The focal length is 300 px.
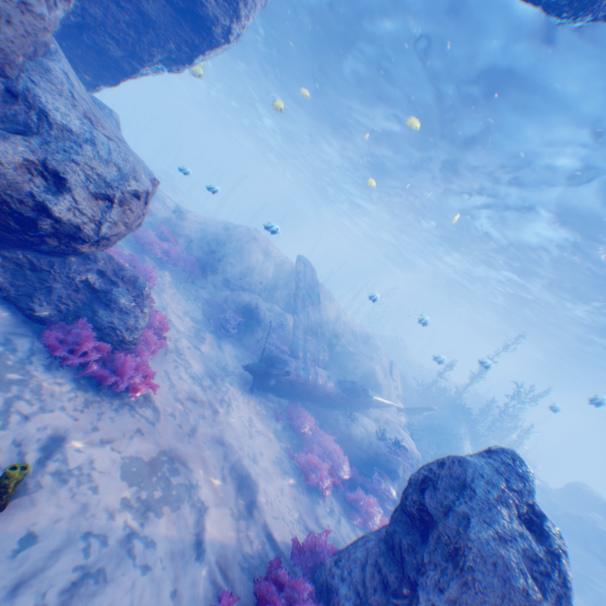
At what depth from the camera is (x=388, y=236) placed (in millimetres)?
38844

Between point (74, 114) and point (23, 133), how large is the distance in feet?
3.48

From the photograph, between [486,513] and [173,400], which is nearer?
[486,513]

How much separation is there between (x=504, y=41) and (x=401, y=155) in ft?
33.4

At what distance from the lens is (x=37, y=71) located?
5.14 meters

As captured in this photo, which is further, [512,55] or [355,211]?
[355,211]

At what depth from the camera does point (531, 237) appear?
17.0 m

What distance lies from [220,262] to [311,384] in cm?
776

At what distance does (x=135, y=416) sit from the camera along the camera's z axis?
5.45m

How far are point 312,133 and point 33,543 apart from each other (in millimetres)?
29170

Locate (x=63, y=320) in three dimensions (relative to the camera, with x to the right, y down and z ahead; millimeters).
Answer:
(-4368, 320, 5535)

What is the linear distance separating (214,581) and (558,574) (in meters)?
4.35

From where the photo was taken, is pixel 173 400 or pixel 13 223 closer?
pixel 13 223

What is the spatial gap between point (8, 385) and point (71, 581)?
274 cm

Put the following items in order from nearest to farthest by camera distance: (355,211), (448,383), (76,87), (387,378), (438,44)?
(76,87)
(438,44)
(387,378)
(448,383)
(355,211)

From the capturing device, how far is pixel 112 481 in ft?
13.5

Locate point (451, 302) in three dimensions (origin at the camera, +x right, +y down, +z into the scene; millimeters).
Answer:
(23322, -75, 47688)

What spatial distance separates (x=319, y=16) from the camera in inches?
535

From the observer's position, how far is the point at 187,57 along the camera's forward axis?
24.9 ft

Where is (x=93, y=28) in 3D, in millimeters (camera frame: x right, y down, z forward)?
(-4629, -6050, 6688)

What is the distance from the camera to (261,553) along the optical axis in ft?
15.9

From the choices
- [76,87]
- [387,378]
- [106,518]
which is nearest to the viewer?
[106,518]

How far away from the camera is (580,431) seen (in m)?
73.4
